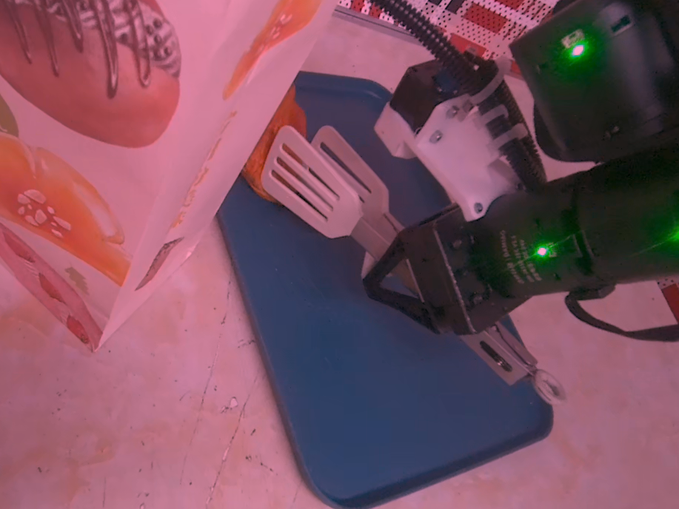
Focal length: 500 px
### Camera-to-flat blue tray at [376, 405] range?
39.5 centimeters

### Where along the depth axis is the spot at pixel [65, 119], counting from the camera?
15.7 centimeters

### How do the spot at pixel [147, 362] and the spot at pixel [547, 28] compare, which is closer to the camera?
the spot at pixel [547, 28]

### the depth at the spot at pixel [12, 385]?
25.2 centimeters

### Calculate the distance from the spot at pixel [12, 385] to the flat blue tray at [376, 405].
25.9 centimeters

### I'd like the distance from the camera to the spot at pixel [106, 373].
28.8 centimeters

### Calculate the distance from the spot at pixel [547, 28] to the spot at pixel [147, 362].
26.4 centimeters

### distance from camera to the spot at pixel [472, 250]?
31.7 centimeters

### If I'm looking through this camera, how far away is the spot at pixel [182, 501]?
28.0 centimeters

